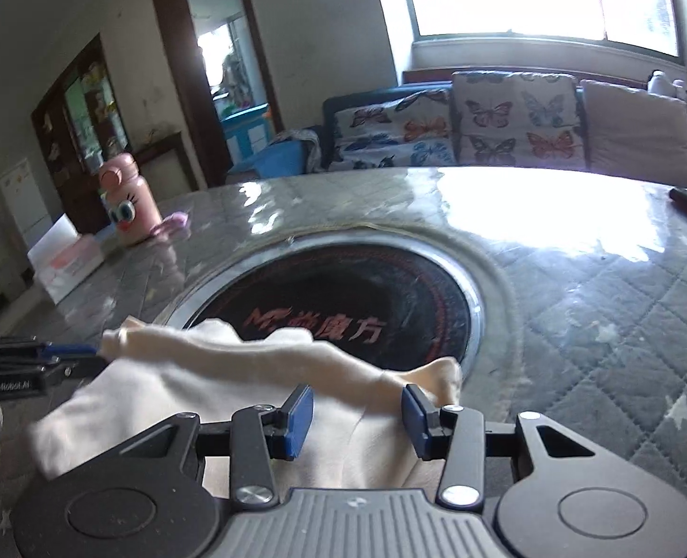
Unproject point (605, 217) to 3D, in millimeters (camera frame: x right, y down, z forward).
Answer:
(275, -72, 293)

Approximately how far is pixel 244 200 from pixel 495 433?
0.538m

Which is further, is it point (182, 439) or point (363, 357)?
point (363, 357)

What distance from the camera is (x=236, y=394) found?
0.190 m

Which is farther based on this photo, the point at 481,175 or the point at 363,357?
the point at 481,175

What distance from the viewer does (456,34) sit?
76.40 inches

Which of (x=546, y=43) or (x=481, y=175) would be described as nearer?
(x=481, y=175)

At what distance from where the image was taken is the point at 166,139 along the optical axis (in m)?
2.349

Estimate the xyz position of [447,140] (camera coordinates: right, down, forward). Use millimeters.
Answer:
(480, -661, 1519)

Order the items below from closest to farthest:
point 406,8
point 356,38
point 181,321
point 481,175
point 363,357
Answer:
point 363,357
point 181,321
point 481,175
point 356,38
point 406,8

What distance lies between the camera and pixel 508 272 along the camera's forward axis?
251mm

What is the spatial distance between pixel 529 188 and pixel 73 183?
482.2 cm

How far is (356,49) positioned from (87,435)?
206.8 cm

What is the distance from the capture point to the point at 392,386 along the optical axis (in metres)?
0.165

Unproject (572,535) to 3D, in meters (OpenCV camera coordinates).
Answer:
(0.036, 0.040, 0.036)

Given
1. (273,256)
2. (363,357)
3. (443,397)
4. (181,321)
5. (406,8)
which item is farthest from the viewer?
(406,8)

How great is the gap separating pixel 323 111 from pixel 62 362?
190.9 cm

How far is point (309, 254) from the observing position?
0.342 meters

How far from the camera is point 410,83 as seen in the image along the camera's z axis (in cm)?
181.2

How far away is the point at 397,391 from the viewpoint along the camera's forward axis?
0.162 meters

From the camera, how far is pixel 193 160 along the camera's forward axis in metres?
2.546

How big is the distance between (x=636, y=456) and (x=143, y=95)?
3.311 meters

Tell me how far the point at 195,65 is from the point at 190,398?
288.6 centimetres
